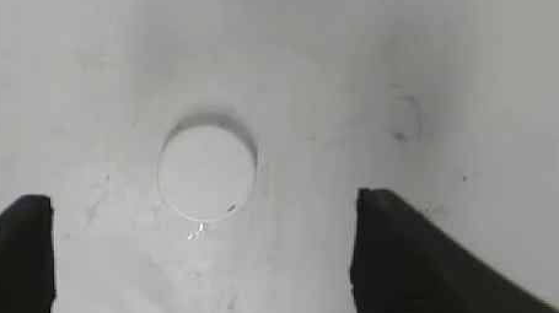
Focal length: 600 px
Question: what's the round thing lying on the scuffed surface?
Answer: a plain white disc, maybe a cap or lid

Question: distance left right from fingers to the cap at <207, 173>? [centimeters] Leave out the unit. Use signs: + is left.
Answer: -0.3

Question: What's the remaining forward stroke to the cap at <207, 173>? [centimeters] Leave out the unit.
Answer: 10.2

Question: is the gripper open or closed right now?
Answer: it's open, with a wide gap between its two fingers.

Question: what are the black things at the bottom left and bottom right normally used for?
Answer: they're normally used for grasping and picking things up.

